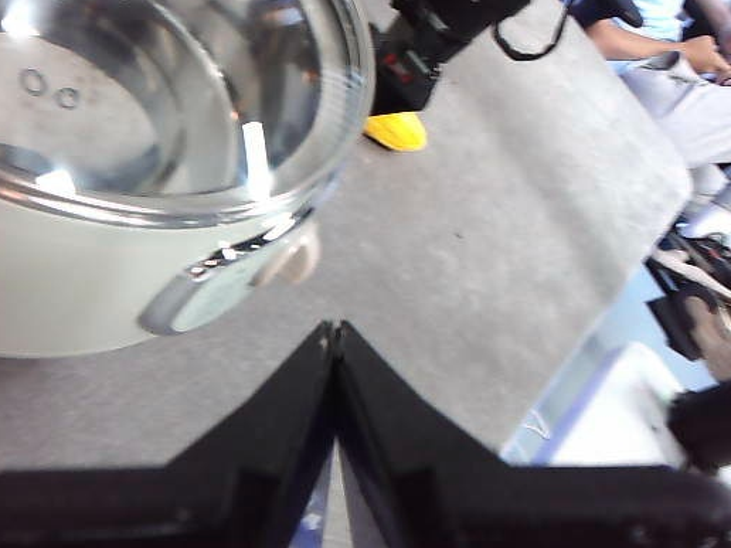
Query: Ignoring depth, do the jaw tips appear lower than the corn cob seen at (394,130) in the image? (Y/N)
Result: Y.
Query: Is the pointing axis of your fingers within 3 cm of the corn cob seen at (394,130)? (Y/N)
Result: N
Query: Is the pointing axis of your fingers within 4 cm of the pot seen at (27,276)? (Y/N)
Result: N
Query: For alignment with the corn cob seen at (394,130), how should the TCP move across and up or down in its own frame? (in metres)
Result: Shift 0.045 m to the right and 0.041 m down.
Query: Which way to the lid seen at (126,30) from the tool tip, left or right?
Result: Left, no doubt.
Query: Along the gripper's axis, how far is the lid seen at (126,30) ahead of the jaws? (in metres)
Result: Roughly 0.254 m ahead of the tips.
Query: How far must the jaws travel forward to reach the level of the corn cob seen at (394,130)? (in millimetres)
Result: About 373 mm along the axis.
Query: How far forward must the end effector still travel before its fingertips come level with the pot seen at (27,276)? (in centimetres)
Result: 7.8 cm from the fingertips.
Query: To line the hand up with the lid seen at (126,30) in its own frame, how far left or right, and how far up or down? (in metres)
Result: The in-plane displacement from the gripper axis to the lid seen at (126,30) amounts to 0.112 m to the left and 0.042 m up.
